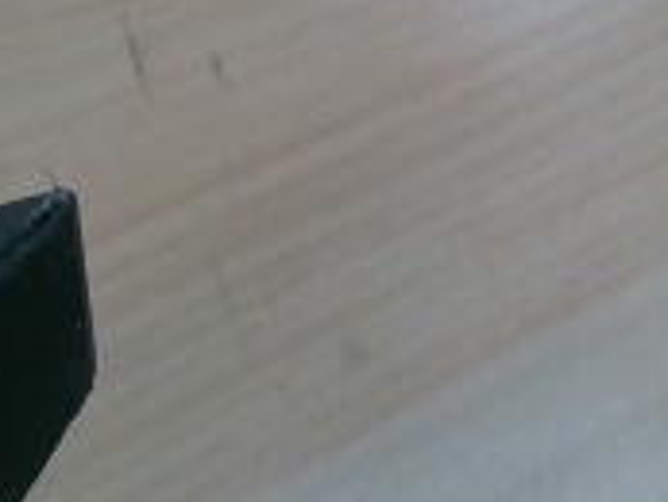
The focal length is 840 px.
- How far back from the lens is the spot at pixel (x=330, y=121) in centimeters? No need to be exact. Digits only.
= 23
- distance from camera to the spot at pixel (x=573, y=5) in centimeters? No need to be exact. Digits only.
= 23
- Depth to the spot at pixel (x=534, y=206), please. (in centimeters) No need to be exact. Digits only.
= 20
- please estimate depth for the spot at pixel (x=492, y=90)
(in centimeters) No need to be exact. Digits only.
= 22
